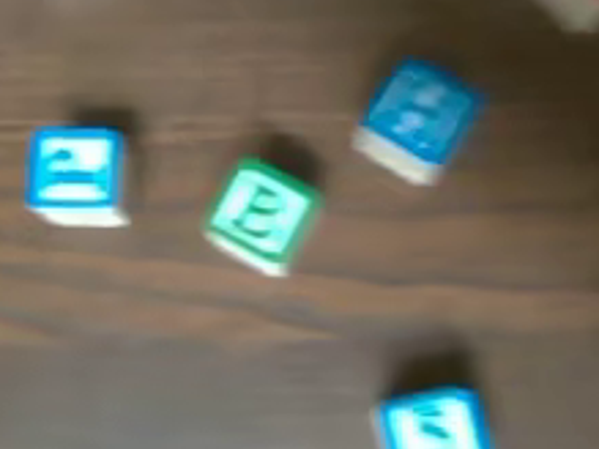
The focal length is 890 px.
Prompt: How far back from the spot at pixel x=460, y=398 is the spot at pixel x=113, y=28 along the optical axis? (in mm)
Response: 61 mm

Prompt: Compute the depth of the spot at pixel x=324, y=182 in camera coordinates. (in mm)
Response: 345 mm

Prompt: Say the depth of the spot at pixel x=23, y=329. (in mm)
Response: 334 mm

